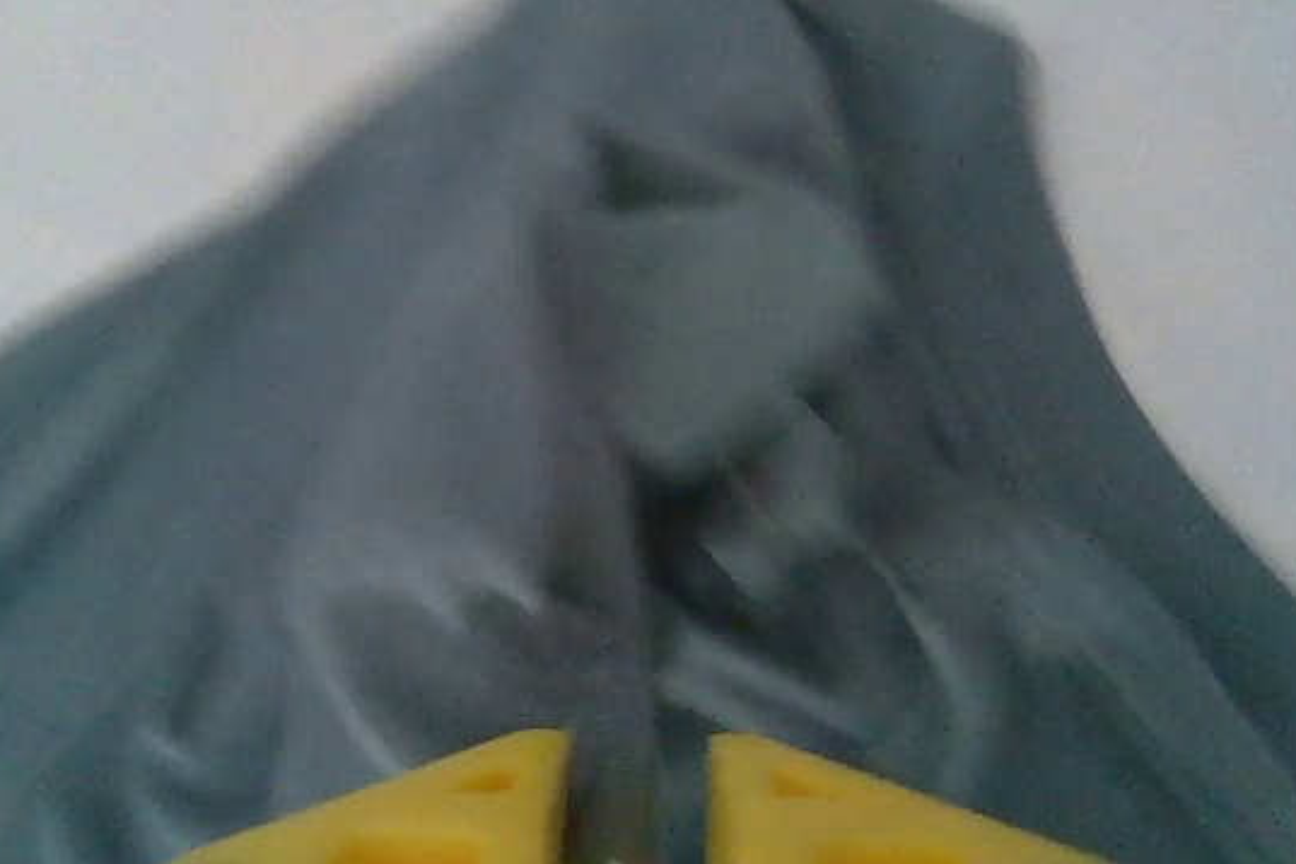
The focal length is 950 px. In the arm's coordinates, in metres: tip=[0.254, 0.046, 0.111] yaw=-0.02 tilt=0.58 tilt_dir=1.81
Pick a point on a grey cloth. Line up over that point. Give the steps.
Grey cloth: pixel (107, 664)
Where the gripper would land: (715, 666)
Error right in the picture ≈ -0.135 m
Error up in the picture ≈ -0.006 m
Picture right, in the arm's axes = (cos(yaw), sin(yaw)) = (cos(-0.02), sin(-0.02)) = (1.000, -0.020)
Picture up, in the arm's axes = (-sin(yaw), cos(yaw)) = (0.020, 1.000)
Move = error right · picture right + error up · picture up = -0.135 · (1.000, -0.020) + (-0.006) · (0.020, 1.000) = (-0.135, -0.003) m
Target = tip + move = (0.254, 0.046) + (-0.135, -0.003) = (0.119, 0.043) m
Length of the move = √((-0.135)² + (-0.003)²) = 0.135 m
Lined up already (within 0.02 m)? 0.135 ≥ 0.02, so no
